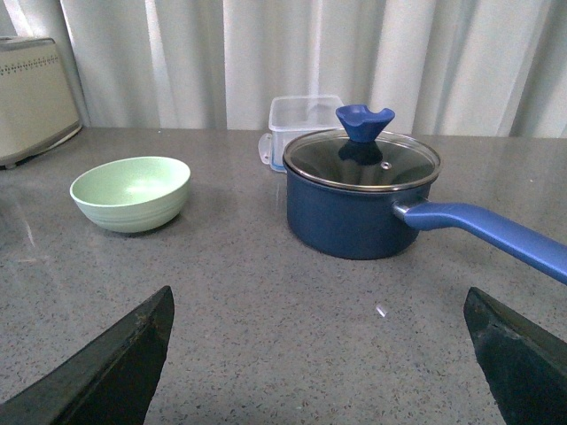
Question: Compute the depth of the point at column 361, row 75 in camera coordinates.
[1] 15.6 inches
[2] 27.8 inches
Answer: [2] 27.8 inches

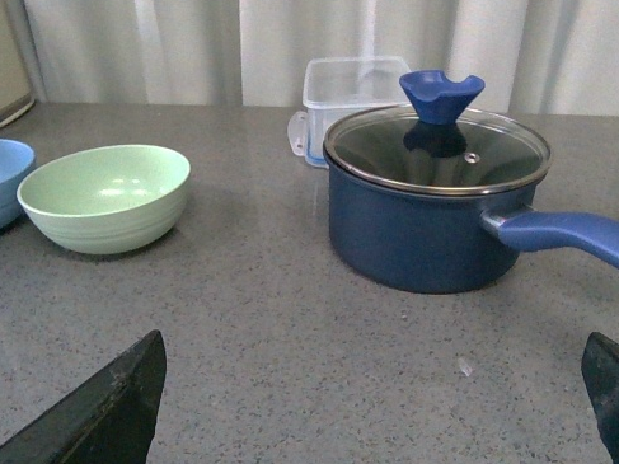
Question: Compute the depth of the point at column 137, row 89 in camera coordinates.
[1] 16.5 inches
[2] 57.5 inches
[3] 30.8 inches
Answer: [3] 30.8 inches

